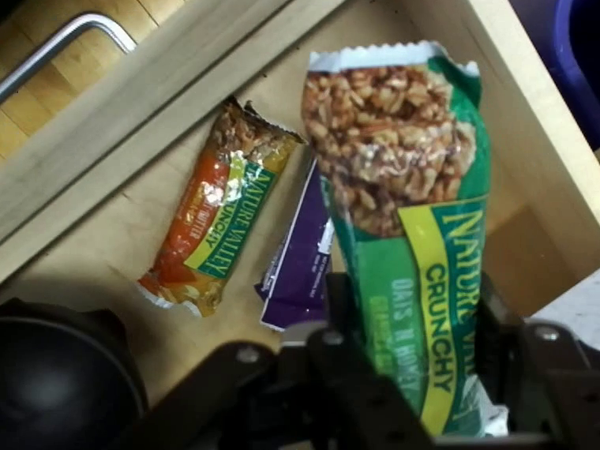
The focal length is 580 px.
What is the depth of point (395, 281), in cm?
13.7
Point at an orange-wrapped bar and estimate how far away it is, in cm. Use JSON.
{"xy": [221, 215], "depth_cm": 30.3}
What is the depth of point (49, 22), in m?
0.921
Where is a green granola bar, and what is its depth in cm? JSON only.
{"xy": [410, 238], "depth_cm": 13.3}
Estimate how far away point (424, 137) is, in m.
0.125
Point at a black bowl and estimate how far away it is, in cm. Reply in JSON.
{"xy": [21, 405], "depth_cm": 34.0}
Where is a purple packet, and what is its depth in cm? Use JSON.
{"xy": [304, 261], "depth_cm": 31.1}
